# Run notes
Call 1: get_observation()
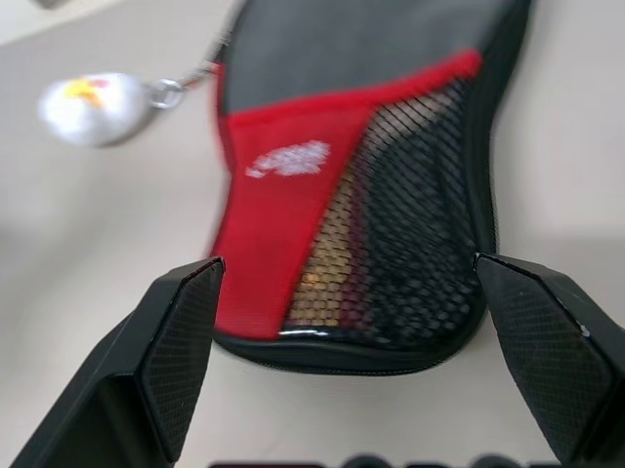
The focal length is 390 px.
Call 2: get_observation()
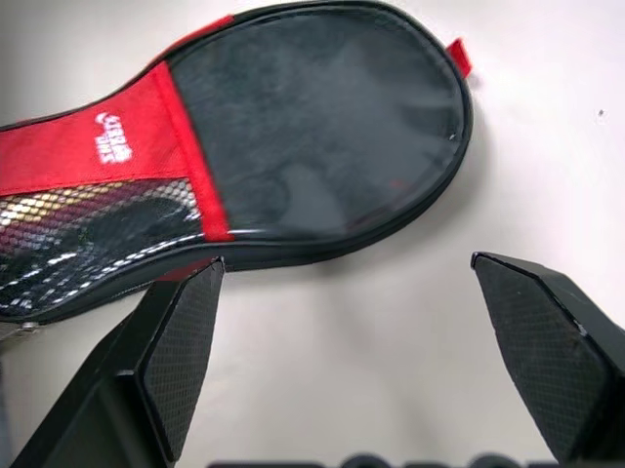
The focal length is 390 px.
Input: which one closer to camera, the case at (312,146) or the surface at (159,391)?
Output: The surface at (159,391).
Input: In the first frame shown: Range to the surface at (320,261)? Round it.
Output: Depth: 15 cm.
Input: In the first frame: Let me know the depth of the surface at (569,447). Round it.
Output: 7 cm or so.
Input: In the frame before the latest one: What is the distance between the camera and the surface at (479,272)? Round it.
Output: That's 11 cm.
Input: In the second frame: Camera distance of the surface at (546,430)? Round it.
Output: Approximately 7 cm.
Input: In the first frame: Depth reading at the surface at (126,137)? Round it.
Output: The depth is 27 cm.
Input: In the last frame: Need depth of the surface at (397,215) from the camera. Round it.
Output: Maybe 19 cm.
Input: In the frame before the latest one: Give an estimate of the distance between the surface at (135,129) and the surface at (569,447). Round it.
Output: Estimated: 28 cm.
